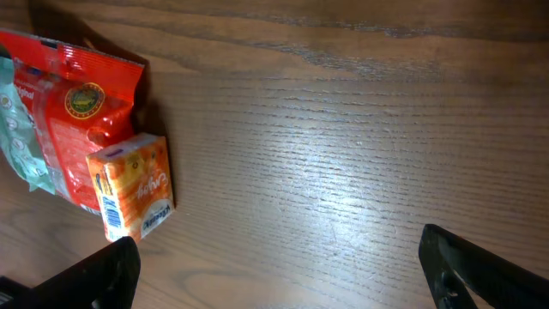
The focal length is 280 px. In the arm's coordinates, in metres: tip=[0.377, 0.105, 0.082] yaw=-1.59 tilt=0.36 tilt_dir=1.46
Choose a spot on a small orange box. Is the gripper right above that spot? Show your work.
Small orange box: at (129, 166)
Spot straight below the gripper: (325, 154)
Offset right in the picture ≈ -0.126 m
Offset up in the picture ≈ -0.013 m
Picture right, in the arm's axes = (cos(yaw), sin(yaw)) = (cos(-1.59), sin(-1.59)) = (-0.019, -1.000)
Picture up, in the arm's axes = (-sin(yaw), cos(yaw)) = (1.000, -0.019)
Move = offset right × picture right + offset up × picture up = -0.126 × (-0.019, -1.000) + (-0.013) × (1.000, -0.019) = (-0.011, 0.126) m
Goal = tip + move = (0.377, 0.105) + (-0.011, 0.126) = (0.366, 0.231) m
Length of the move = √((-0.011)² + 0.126²) = 0.126 m
Lined up (within 0.02 m)? 0.126 ≥ 0.02, so no
